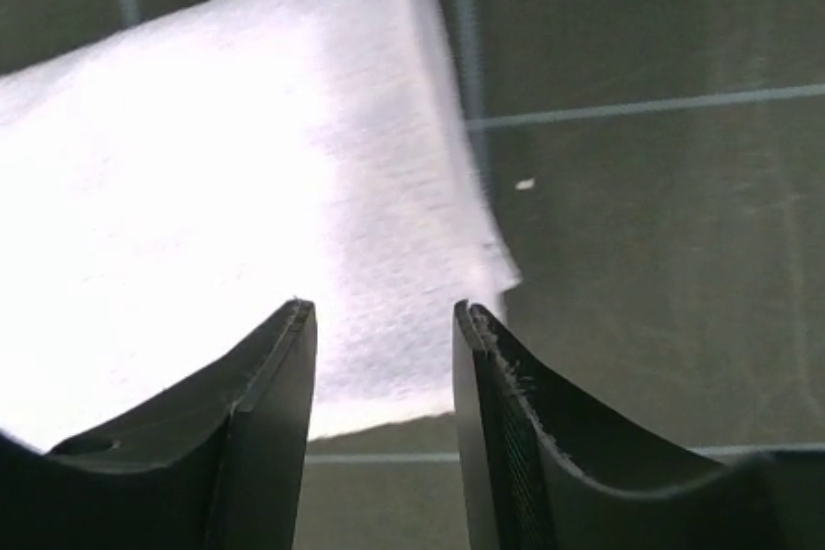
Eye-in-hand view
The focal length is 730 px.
> Is the target, the white towel at [45, 244], left or right of where the fingers are?
[A] left
[B] right
A
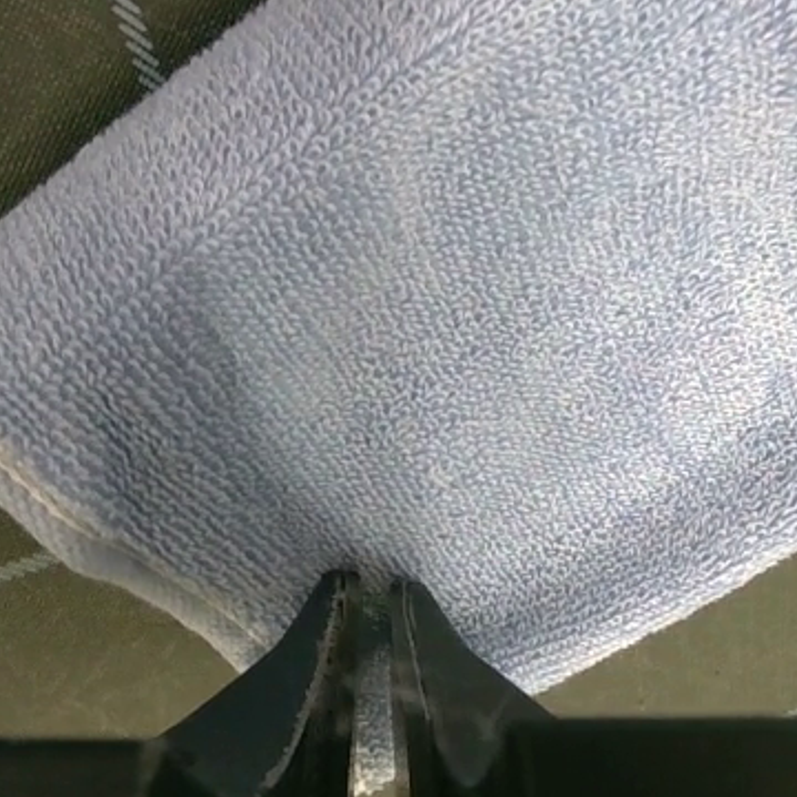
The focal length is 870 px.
> Is the target, the towel at [539, 288], left or right of where the fingers are?
[A] right
[B] left
A
